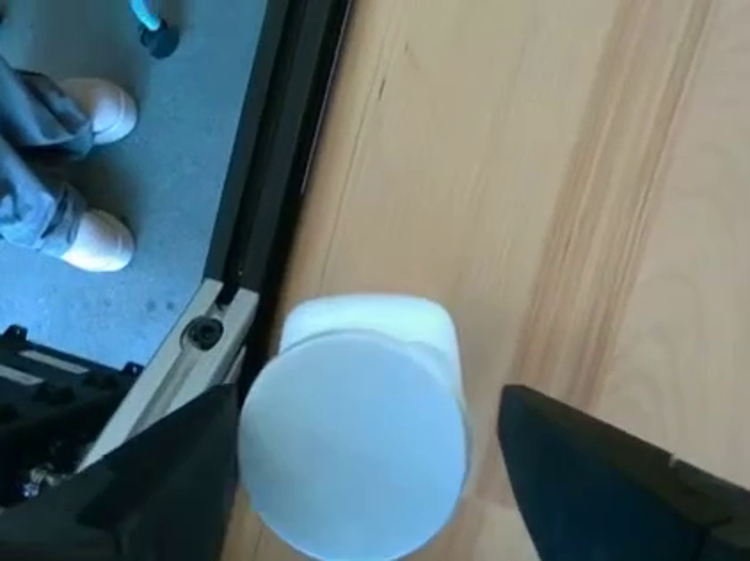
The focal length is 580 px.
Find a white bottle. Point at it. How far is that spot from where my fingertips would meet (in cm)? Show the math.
Where the fingertips would meet: at (380, 416), depth: about 10.9 cm
White bottle: at (354, 426), depth: about 8.5 cm
Forward = object depth - fingertip depth = 8.5 - 10.9 = -2.4 cm
Right of the fingertips: about -0.6 cm
Down from the fingertips: about -0.2 cm
Total distance = sqrt(forward^2 + right^2 + down^2) = sqrt((-2.4)^2 + (-0.6)^2 + (-0.2)^2) = 2.5 cm
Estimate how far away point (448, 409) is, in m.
0.083
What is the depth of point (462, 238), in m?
0.161
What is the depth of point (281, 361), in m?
0.087
